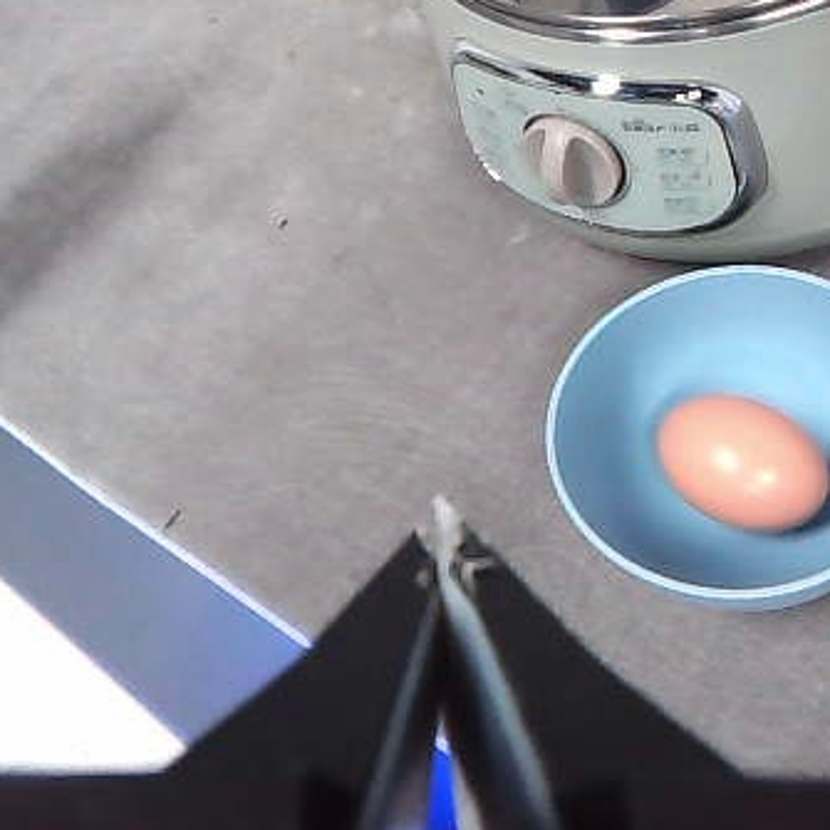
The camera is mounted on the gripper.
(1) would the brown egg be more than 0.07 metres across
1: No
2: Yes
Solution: 1
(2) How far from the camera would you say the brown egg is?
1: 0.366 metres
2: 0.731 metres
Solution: 1
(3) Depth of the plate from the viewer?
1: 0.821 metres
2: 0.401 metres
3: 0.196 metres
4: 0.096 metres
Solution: 2
